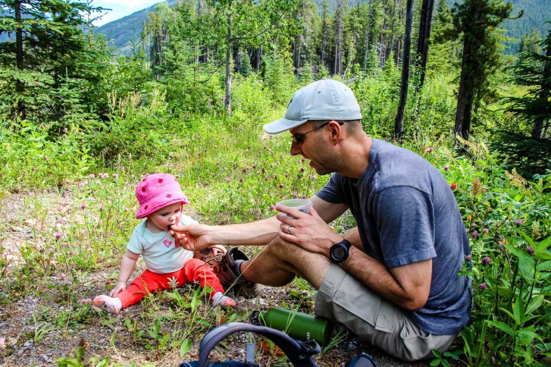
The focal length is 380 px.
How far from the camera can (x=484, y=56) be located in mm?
11219

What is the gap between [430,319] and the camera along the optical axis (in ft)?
6.27

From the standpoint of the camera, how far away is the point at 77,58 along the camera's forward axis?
20.2 ft

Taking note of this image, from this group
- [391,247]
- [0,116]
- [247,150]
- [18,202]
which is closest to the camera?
[391,247]

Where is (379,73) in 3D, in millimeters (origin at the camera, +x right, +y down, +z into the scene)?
(5940, -6263, 21516)

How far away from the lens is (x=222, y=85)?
49.8 ft

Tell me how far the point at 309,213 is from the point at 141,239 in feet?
3.82

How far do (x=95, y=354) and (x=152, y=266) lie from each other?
745 mm

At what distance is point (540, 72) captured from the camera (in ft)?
18.9

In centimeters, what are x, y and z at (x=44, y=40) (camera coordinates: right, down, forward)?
(-358, -223, 586)

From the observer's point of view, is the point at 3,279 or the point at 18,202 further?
the point at 18,202

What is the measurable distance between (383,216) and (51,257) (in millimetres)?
2324

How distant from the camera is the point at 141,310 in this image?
250 centimetres

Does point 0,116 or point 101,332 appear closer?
point 101,332

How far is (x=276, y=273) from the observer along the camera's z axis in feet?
7.72

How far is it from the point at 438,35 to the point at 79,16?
400 inches

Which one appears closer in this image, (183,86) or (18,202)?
(18,202)

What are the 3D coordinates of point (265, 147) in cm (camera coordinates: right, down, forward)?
(-14, -51, 539)

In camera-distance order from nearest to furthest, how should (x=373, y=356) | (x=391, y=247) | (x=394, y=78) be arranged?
(x=391, y=247), (x=373, y=356), (x=394, y=78)

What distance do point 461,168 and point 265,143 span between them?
4.08 m

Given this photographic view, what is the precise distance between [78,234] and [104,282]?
2.23 feet

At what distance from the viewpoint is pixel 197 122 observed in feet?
25.0

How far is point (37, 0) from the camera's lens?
18.6ft
